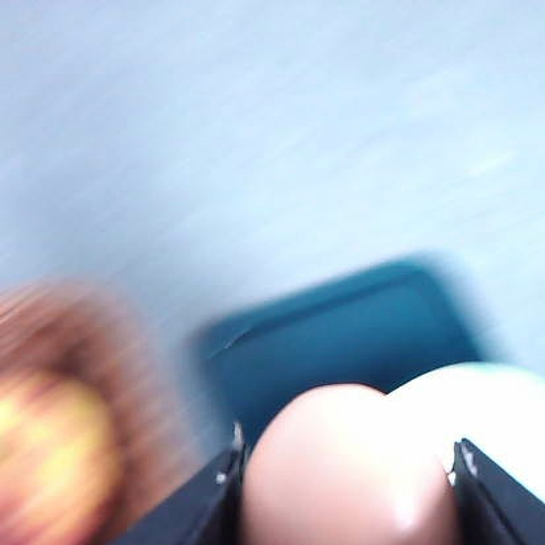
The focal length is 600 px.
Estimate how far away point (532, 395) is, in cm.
37.0
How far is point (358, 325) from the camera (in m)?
0.359
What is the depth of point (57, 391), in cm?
23.6
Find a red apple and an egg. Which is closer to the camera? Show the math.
Red apple: at (19, 465), depth ≈ 20.7 cm
Egg: at (351, 533), depth ≈ 10.0 cm
Depths: 10.0 < 20.7
Answer: egg
